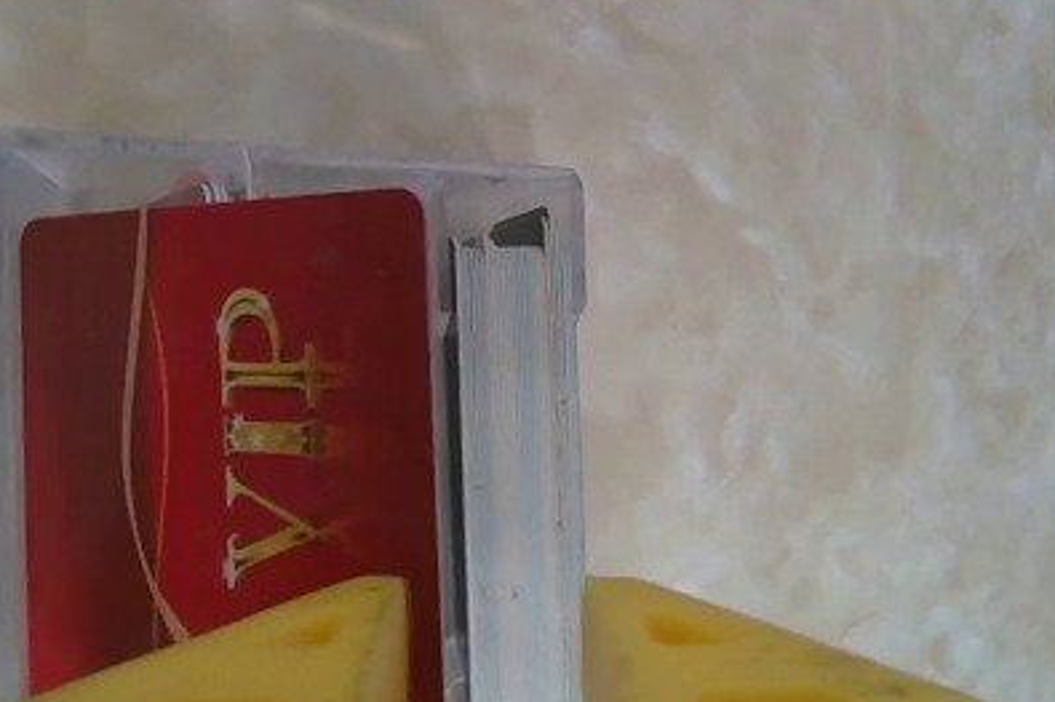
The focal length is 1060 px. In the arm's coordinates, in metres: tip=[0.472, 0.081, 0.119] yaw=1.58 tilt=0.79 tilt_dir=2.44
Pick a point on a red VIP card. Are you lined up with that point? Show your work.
Red VIP card: at (225, 359)
Where the gripper would land, going straight down: (481, 621)
Offset right in the picture ≈ -0.017 m
Offset up in the picture ≈ 0.024 m
Picture right, in the arm's axes = (cos(yaw), sin(yaw)) = (cos(1.58), sin(1.58)) = (-0.009, 1.000)
Picture up, in the arm's axes = (-sin(yaw), cos(yaw)) = (-1.000, -0.009)
Move = offset right × picture right + offset up × picture up = -0.017 × (-0.009, 1.000) + 0.024 × (-1.000, -0.009) = (-0.024, -0.017) m
Goal = tip + move = (0.472, 0.081) + (-0.024, -0.017) = (0.448, 0.064) m
Length of the move = √((-0.024)² + (-0.017)²) = 0.029 m
Lined up (within 0.02 m)? 0.029 ≥ 0.02, so no
